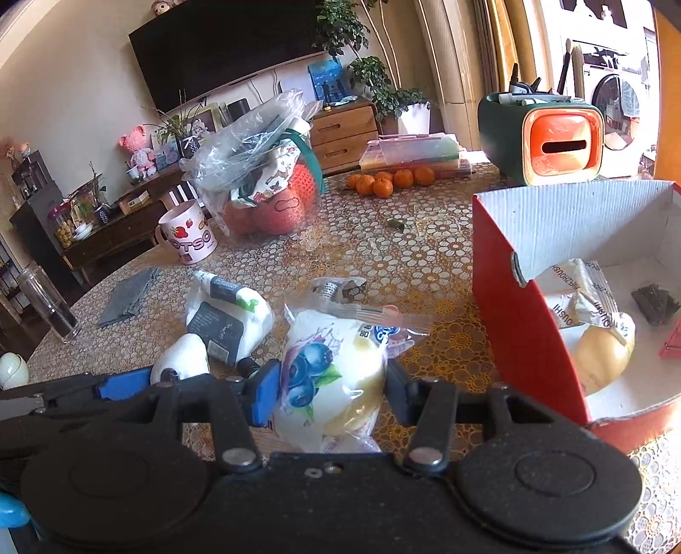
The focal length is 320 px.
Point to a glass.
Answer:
[47, 306]

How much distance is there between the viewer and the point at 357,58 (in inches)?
56.70

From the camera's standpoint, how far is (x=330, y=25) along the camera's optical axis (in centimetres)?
119.8

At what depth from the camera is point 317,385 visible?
123 millimetres

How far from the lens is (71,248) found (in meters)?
1.828

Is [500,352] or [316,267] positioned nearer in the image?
[500,352]

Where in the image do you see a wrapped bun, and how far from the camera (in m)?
(595, 340), 0.173 m

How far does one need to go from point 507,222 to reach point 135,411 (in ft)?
0.959

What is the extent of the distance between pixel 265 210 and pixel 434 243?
259 mm

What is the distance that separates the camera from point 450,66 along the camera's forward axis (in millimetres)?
1266

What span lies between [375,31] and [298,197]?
60.37 inches

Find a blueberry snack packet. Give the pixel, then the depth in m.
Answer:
[336,367], 0.125 m

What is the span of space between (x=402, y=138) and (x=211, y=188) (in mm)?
382

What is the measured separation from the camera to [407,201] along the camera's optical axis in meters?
0.490

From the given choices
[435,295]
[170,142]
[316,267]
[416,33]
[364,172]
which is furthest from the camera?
[170,142]

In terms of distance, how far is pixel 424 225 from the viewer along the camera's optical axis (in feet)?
1.390

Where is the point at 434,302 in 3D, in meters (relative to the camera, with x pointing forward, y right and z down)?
(0.313, 0.102, 0.012)

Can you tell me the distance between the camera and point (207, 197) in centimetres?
47.1

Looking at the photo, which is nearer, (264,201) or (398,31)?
(264,201)

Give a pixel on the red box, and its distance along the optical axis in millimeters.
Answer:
(524, 324), 167 millimeters

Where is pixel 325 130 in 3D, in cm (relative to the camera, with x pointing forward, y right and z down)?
(153.2, -4.8, -85.2)
